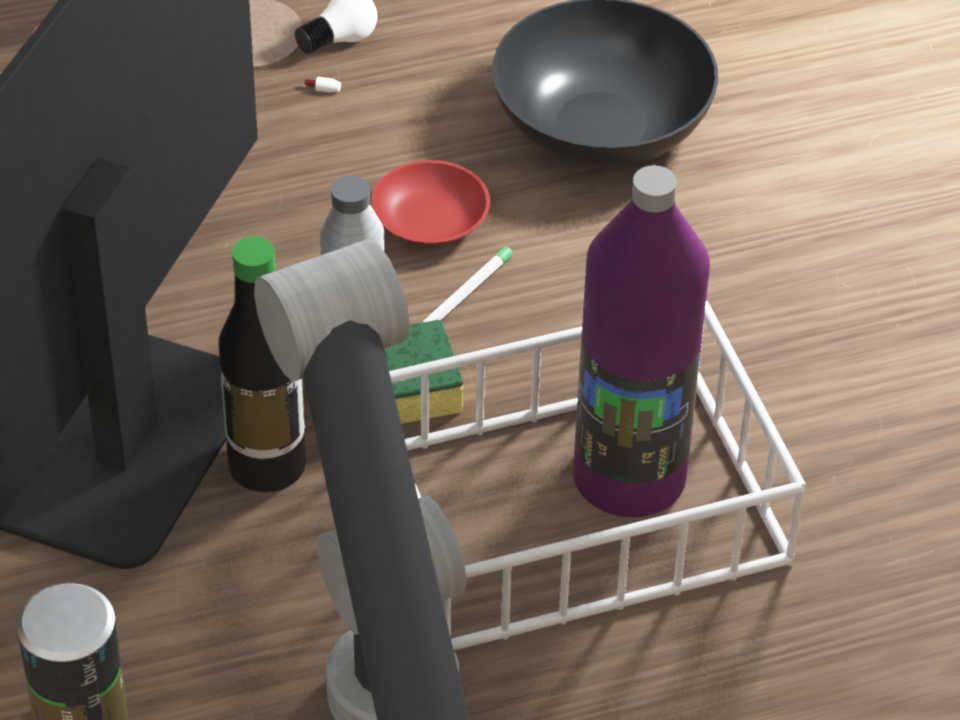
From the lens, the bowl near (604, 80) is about 8 feet away.
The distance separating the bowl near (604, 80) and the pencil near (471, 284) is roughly 1 foot.
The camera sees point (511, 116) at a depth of 8 feet.
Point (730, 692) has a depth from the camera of 6 feet.
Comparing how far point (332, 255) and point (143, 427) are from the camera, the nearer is point (332, 255).
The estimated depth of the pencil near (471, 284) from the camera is 7 feet.
